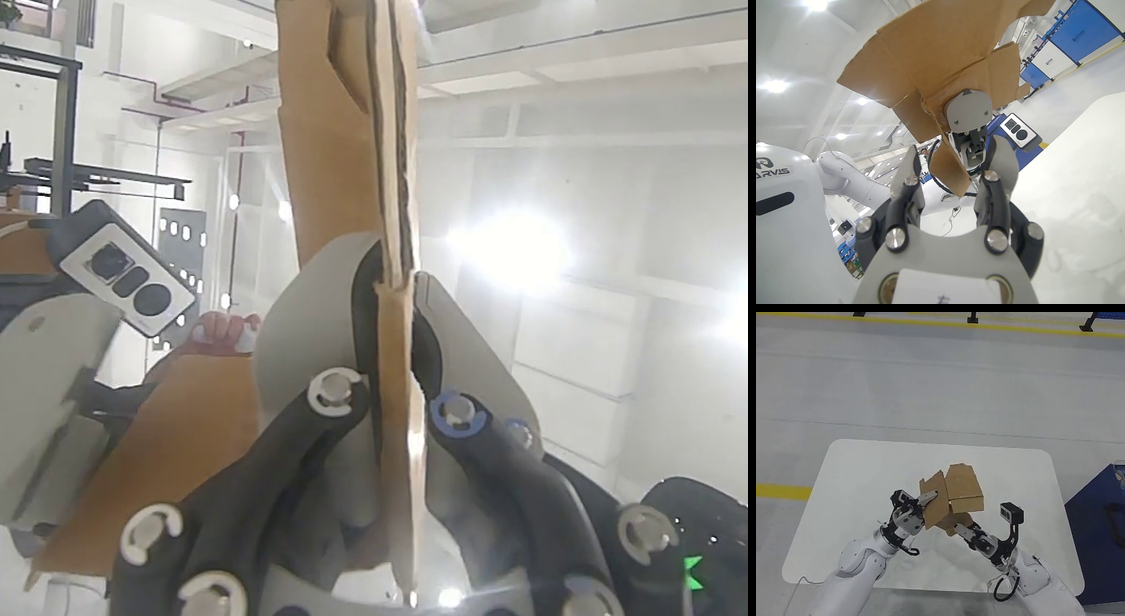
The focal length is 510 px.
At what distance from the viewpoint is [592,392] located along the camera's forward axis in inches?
186.47

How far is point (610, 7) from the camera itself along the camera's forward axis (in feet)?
14.269

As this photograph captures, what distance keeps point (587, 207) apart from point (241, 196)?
5.055m

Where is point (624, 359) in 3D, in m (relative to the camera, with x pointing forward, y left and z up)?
(4.470, -2.272, -0.472)

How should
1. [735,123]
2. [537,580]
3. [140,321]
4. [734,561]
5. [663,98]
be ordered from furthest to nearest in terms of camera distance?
[663,98] > [735,123] > [734,561] > [140,321] > [537,580]

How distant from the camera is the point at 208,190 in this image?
768.5 centimetres

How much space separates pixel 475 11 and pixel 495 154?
1.595 metres

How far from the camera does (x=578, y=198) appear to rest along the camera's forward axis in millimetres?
4785

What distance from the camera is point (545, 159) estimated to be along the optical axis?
509.8cm

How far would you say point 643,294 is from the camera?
4.318 meters

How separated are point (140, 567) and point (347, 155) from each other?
11.3 centimetres

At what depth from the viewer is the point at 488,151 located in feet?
18.808

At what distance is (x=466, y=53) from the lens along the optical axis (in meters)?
5.751

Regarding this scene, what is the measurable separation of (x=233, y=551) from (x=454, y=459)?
3.6 cm

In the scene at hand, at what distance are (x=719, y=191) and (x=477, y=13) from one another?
3.281 m

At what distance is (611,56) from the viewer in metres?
4.189

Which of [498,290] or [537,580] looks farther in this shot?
[498,290]

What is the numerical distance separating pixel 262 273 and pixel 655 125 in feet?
17.209

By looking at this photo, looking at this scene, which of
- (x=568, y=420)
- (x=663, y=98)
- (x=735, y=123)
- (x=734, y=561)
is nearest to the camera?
(x=734, y=561)

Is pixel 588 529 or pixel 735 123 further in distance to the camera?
pixel 735 123

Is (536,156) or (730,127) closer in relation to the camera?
(730,127)

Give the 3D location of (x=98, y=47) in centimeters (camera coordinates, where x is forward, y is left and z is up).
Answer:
(627.5, 349.0, 327.9)

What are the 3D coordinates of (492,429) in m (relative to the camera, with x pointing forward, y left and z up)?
(0.083, -0.020, -0.020)
